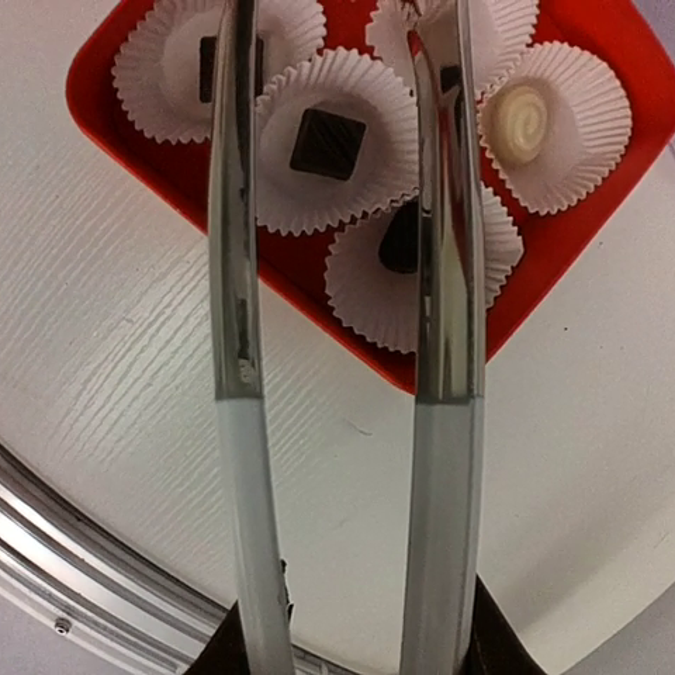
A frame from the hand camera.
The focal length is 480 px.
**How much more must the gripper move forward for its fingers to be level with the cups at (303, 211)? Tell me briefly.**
The cups at (303, 211) lies ahead of the gripper tips, along the gripper axis, by 12cm.

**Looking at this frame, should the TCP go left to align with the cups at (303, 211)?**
yes

